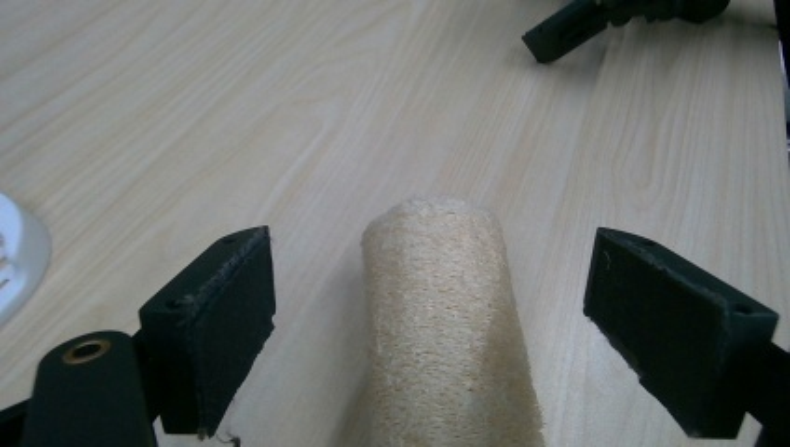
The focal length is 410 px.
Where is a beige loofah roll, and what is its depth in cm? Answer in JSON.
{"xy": [451, 382], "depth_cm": 10.2}
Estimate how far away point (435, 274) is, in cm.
11.7
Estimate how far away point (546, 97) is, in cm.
23.0
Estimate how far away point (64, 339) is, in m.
0.149
